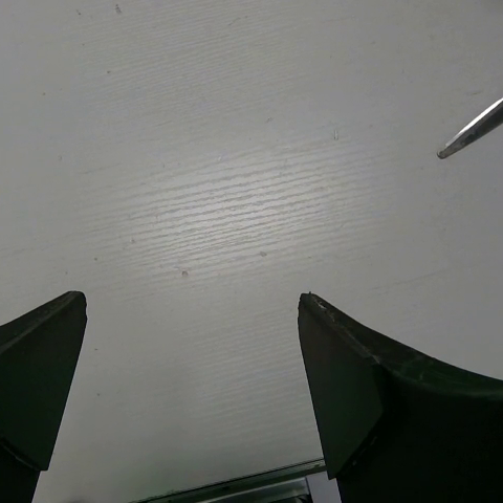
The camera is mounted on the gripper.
Operator: Check the distance from my fingertips to the scissor blade. I need it in m.
Robot: 0.248 m
